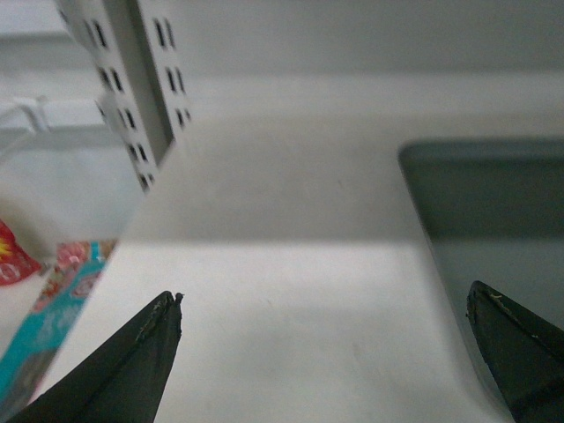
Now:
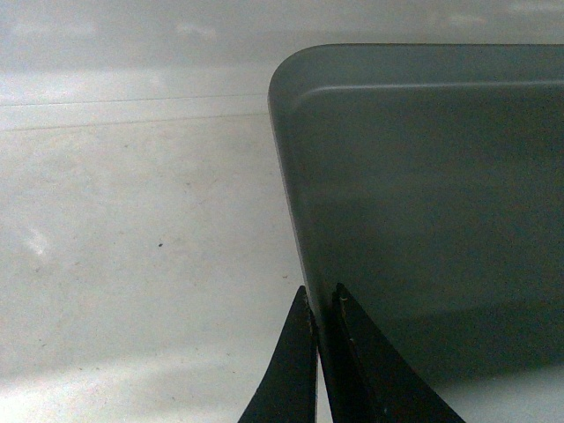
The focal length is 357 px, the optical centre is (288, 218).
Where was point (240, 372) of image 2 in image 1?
[409, 261]
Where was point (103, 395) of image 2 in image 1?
[312, 260]
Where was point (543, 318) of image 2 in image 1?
out of view
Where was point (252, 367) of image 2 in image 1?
[418, 260]
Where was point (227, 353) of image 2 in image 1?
[398, 250]
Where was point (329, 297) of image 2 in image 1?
on the gripper
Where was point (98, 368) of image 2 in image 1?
[306, 246]
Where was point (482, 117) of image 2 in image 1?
out of view
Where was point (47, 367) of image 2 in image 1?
[273, 241]
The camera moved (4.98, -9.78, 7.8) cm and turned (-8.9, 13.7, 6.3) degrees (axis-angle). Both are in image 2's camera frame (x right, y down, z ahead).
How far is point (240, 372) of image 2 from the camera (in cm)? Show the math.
Match in image 1: (409, 261)
Lens distortion: small
With the camera's turn undone = (409, 261) rotated by (8.9, -13.7, -6.3) degrees = (320, 196)
Parallax in y = 196 - 372 = -176 px
Pixels from centre = 196 - 218 = -22 px
Depth = (focal length · move down - pixels from centre · move ahead) / parallax = (357 · (-9.78) - (-22) · 7.8) / (-176) = (-3491.46 - (-171.6)) / (-176) = -3319.86 / (-176) = 18.9 cm
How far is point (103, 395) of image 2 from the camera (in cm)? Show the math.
Match in image 1: (312, 260)
Lens distortion: small
With the camera's turn undone = (312, 260) rotated by (8.9, -13.7, -6.3) degrees = (228, 206)
Parallax in y = 206 - 395 = -189 px
Pixels from centre = 206 - 218 = -12 px
Depth = (focal length · move down - pixels from centre · move ahead) / parallax = (357 · (-9.78) - (-12) · 7.8) / (-189) = (-3491.46 - (-93.6)) / (-189) = -3397.86 / (-189) = 18.0 cm
